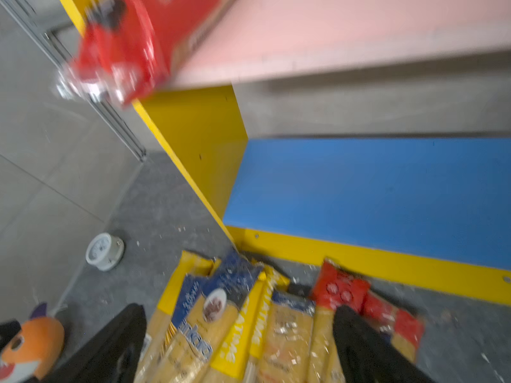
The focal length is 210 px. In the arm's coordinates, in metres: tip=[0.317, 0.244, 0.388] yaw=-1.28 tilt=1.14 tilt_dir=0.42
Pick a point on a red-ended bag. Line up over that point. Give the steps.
Red-ended bag: at (142, 36)
Going straight down, the gripper lands at: (291, 352)
Gap right in the picture ≈ -0.042 m
Gap up in the picture ≈ 0.138 m
Picture right, in the arm's axes = (cos(yaw), sin(yaw)) = (cos(-1.28), sin(-1.28)) = (0.287, -0.958)
Picture up, in the arm's axes = (-sin(yaw), cos(yaw)) = (0.958, 0.287)
Move = gap right * picture right + gap up * picture up = -0.042 * (0.287, -0.958) + 0.138 * (0.958, 0.287) = (0.120, 0.080) m
Target = tip + move = (0.317, 0.244) + (0.120, 0.080) = (0.437, 0.324) m
Distance to move = sqrt(0.120^2 + 0.080^2) = 0.144 m
Lined up before the move (within 0.02 m)? 0.144 >= 0.02, so no
